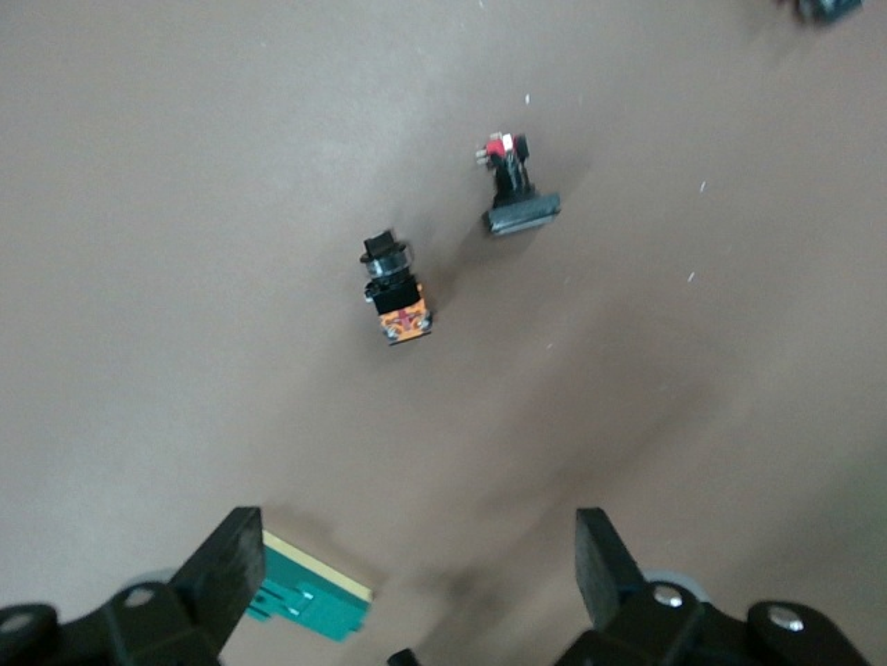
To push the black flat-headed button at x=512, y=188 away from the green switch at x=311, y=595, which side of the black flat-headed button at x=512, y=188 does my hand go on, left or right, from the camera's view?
Left.

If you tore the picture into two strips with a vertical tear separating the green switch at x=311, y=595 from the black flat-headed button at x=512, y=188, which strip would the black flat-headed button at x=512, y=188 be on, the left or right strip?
Right.

